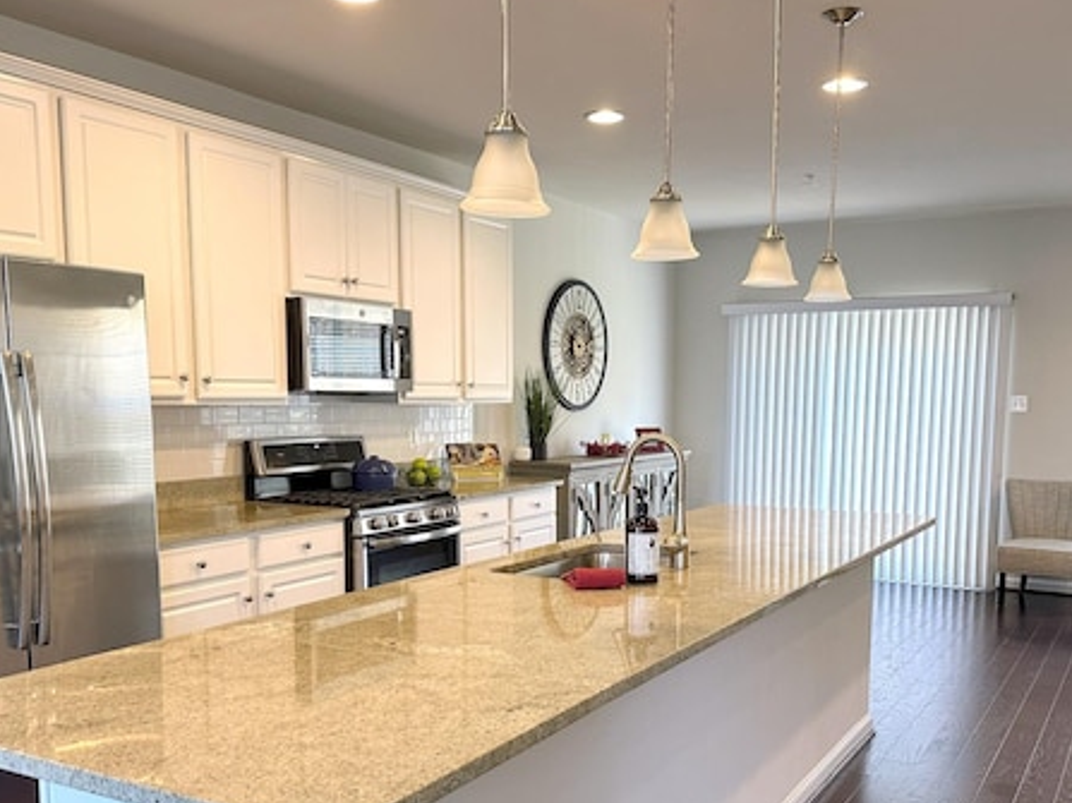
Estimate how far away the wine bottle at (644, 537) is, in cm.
261.5
